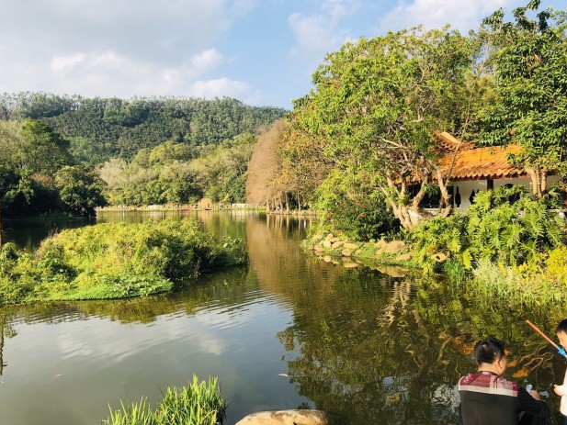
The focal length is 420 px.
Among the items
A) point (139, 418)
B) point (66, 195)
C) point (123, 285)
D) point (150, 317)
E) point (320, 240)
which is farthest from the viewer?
point (66, 195)

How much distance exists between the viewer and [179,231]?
17.9 metres

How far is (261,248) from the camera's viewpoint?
24.6 metres

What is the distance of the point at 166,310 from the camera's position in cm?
1163

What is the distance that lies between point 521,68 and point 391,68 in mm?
4617

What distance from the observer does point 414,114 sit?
18214 mm

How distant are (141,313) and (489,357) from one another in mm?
10054

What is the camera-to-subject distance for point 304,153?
87.9 ft

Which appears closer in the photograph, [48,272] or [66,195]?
[48,272]

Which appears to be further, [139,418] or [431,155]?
[431,155]

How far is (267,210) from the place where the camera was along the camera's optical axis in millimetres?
59474

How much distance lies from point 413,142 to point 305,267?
6.71m

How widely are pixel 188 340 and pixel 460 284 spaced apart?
8699 mm

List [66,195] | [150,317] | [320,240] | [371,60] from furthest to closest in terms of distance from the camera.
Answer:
1. [66,195]
2. [320,240]
3. [371,60]
4. [150,317]

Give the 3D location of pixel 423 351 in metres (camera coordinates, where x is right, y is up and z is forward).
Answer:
(2.64, -2.62, 7.98)

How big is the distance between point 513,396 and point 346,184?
1630 centimetres

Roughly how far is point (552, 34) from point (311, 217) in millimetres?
34604

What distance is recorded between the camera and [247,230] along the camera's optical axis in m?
35.8

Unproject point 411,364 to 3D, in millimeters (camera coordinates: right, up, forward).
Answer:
(2223, -2655, 7355)

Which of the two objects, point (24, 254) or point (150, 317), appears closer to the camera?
point (150, 317)

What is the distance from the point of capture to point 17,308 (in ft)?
39.3

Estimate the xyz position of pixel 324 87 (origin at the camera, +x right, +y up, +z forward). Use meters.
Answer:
(1.99, 6.01, 20.54)

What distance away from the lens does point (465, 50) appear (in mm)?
17415
